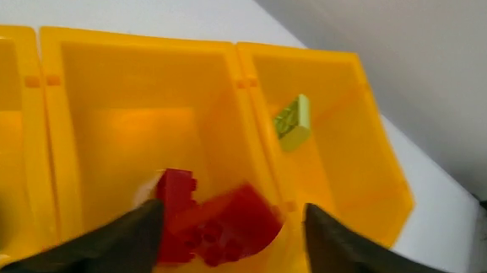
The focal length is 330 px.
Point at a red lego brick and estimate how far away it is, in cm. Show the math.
Position in the image: (226, 229)
Endpoints: (213, 198), (239, 258)
Size in the image = √((239 - 213)² + (258 - 198)²) = 65 px
Physical size ≈ 4.1 cm
Depth = focal length × physical size / size in the image = 330 × 4.1 / 65 = 20.8 cm
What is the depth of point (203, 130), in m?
0.27
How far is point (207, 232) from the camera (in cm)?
20.8
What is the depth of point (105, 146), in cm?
24.7
